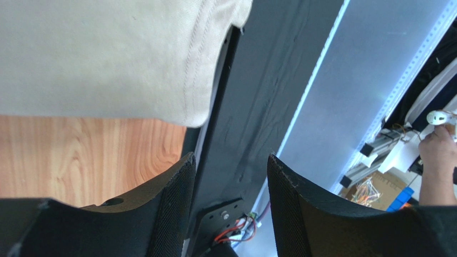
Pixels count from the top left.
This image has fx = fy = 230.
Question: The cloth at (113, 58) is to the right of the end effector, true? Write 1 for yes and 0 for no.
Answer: 0

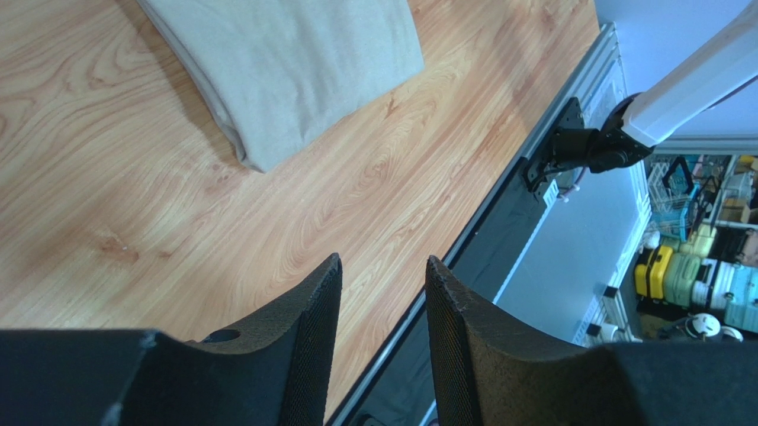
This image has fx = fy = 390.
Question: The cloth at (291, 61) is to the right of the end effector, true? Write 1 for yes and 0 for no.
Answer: 0

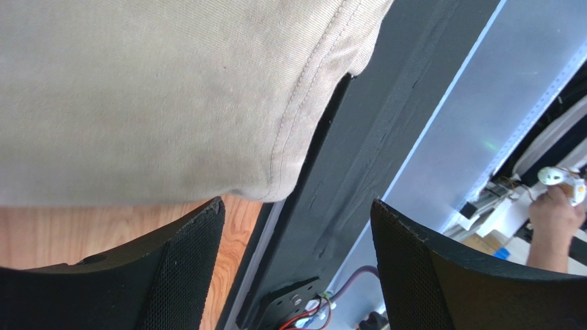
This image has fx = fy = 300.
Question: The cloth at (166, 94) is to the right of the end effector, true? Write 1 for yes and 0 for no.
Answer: 0

